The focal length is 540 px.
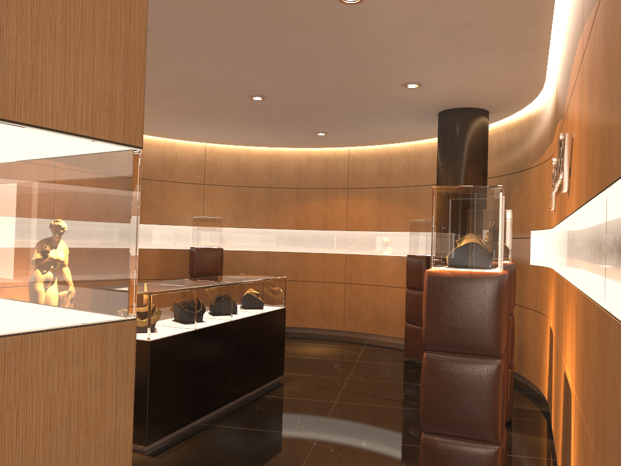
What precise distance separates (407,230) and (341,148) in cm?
193

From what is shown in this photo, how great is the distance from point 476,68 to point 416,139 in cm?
347

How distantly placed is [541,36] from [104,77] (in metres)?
3.99

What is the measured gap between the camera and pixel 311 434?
181 inches

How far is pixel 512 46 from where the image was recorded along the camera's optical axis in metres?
4.45

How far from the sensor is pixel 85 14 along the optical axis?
1.14 m

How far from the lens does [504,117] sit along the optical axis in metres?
6.89

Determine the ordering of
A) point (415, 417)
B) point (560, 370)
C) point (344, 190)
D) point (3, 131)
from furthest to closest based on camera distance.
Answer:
1. point (344, 190)
2. point (415, 417)
3. point (560, 370)
4. point (3, 131)

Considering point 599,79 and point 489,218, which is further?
point 489,218

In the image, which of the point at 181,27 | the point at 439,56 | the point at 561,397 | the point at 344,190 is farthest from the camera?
the point at 344,190

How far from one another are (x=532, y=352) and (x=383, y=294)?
320 cm

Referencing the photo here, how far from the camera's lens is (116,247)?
1225 millimetres

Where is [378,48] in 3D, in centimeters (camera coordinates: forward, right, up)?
(459, 58, 158)

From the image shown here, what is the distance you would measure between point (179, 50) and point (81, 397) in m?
4.20

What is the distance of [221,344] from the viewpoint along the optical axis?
199 inches

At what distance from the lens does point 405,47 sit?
4.54 meters

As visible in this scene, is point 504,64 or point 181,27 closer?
point 181,27

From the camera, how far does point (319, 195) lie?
9624 millimetres

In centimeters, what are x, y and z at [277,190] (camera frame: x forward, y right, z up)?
(972, -60, 77)

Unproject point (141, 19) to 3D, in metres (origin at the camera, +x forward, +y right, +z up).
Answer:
(1.27, -0.40, 0.50)

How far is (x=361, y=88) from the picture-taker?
228 inches

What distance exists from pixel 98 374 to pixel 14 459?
0.73 feet

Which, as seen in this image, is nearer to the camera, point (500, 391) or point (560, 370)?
point (500, 391)
